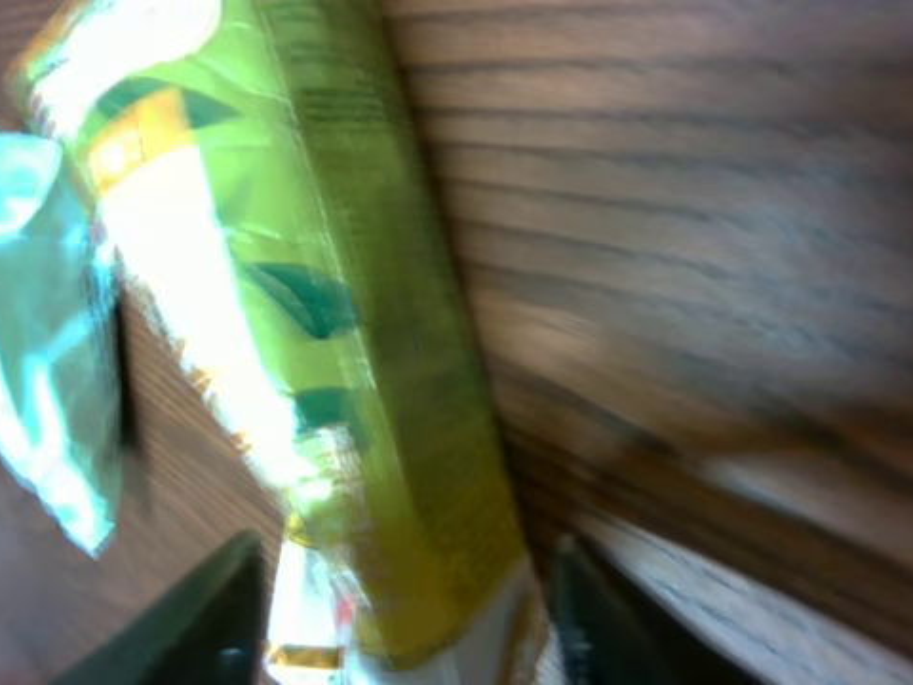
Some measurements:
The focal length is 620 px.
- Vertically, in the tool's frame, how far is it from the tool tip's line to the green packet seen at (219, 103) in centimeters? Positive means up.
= +6.6
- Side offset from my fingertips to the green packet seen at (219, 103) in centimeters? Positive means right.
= -2.5
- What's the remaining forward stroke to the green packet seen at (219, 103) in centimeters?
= 1.4
